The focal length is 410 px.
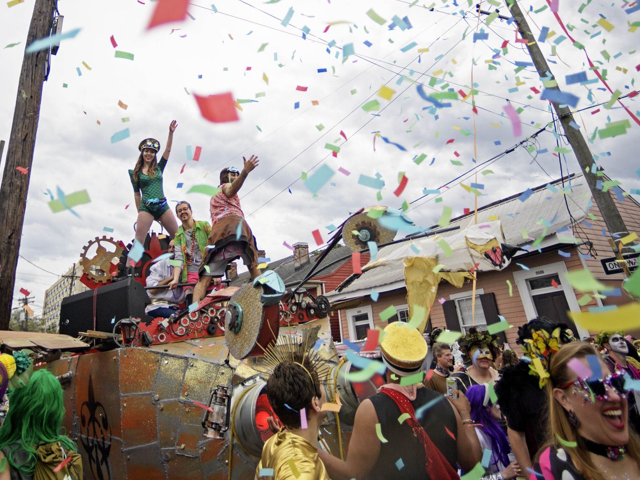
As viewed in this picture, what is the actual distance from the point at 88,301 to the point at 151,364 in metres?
2.43

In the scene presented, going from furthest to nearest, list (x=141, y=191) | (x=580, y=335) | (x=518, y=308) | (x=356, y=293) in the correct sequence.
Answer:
(x=356, y=293) → (x=518, y=308) → (x=580, y=335) → (x=141, y=191)

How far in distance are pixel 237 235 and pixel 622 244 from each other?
5.77 meters

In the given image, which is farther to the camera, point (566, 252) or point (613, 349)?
point (566, 252)

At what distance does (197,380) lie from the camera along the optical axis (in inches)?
139

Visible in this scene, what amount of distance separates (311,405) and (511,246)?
8.47 m

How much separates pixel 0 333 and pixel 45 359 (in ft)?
3.58

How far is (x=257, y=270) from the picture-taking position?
480cm

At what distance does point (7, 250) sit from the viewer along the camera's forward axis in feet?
15.1

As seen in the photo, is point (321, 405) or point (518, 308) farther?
point (518, 308)

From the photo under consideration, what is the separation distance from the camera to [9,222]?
4683 millimetres

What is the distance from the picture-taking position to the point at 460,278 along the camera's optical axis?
7071mm

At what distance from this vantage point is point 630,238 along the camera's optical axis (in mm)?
4882

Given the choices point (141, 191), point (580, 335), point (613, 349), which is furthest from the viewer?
point (580, 335)

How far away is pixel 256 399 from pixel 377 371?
0.78m

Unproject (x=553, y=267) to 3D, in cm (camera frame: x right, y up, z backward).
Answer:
(545, -65, -932)

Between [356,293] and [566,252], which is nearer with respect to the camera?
[566,252]

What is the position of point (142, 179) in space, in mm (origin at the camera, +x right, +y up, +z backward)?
(-2428, 831, -5682)

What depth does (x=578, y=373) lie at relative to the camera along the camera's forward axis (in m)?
1.64

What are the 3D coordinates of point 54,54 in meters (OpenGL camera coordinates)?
(-3.61, 2.53, -5.64)

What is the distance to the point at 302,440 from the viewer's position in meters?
1.90

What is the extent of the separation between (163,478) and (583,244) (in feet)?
30.6

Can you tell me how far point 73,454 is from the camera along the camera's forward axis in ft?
8.92
